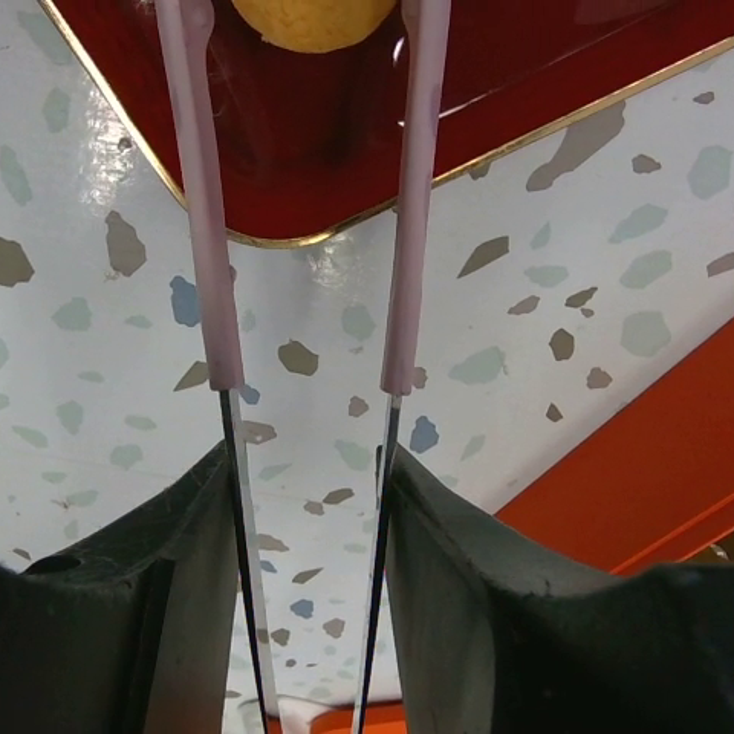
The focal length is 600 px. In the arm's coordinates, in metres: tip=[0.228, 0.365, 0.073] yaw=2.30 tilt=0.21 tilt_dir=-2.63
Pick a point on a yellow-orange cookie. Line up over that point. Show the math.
Yellow-orange cookie: at (309, 26)
Spot straight below the gripper: (303, 314)
Error right in the image ≈ 0.002 m
Error up in the image ≈ 0.086 m
Image right, in the arm's axes = (cos(yaw), sin(yaw)) = (cos(2.30), sin(2.30)) = (-0.666, 0.746)
Image up, in the arm's axes = (-sin(yaw), cos(yaw)) = (-0.746, -0.666)
Move = error right · image right + error up · image up = 0.002 · (-0.666, 0.746) + 0.086 · (-0.746, -0.666) = (-0.065, -0.056) m
Goal = tip + move = (0.228, 0.365) + (-0.065, -0.056) = (0.163, 0.309) m
Length of the move = √((-0.065)² + (-0.056)²) = 0.086 m
Lined up to begin with (within 0.02 m)? 0.086 ≥ 0.02, so no
